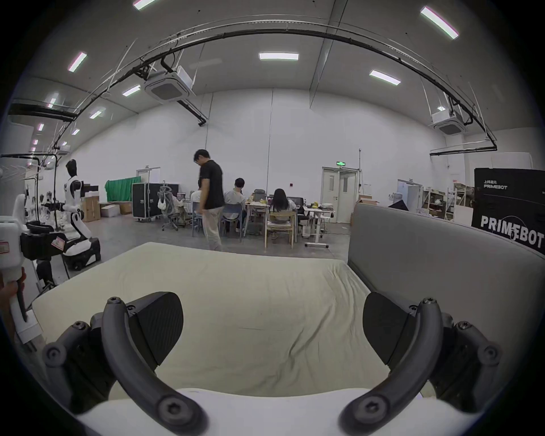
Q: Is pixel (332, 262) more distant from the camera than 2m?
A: No
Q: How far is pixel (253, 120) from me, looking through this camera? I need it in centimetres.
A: 557.4cm
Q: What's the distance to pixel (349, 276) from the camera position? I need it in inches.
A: 40.4in
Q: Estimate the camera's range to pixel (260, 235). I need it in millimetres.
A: 4003mm
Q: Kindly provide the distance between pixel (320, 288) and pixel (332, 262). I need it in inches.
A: 17.6in
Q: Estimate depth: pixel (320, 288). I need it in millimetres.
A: 886mm
